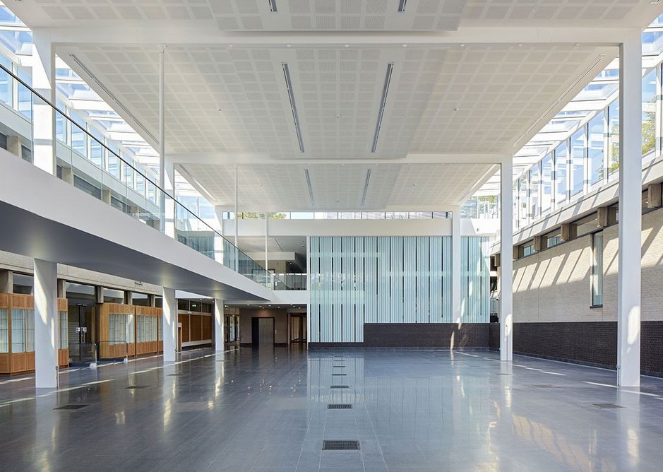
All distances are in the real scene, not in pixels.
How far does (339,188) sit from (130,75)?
1328 cm

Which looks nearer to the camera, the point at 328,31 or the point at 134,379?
the point at 328,31

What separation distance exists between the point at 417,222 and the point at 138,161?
14.9 m

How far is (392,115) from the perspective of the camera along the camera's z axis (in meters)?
16.5

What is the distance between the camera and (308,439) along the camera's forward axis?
736cm

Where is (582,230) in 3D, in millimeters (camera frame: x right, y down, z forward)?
(8084, -170, 20719)

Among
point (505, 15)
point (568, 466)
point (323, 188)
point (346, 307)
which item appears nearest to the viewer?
point (568, 466)

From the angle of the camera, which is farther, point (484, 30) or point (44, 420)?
point (484, 30)

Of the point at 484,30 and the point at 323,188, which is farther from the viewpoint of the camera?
the point at 323,188

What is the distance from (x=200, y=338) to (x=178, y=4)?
95.3 feet

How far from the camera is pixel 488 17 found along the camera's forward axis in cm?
1196

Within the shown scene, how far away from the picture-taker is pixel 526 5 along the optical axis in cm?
1141

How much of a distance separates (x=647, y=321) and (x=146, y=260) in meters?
11.7

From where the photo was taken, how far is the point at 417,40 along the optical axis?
12125 mm

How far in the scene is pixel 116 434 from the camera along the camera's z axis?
25.5ft

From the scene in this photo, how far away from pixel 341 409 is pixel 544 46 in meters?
8.22

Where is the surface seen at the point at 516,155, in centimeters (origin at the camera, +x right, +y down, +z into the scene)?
(719, -314, 2505)

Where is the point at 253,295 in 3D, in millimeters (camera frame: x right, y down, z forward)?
(-3190, 2428, 26219)

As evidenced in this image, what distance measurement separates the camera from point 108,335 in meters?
23.2

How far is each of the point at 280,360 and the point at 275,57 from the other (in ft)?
43.0

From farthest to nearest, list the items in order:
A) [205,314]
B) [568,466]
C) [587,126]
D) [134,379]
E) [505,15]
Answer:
1. [205,314]
2. [587,126]
3. [134,379]
4. [505,15]
5. [568,466]

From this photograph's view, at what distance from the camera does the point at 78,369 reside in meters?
19.0

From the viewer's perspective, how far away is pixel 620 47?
12773 mm
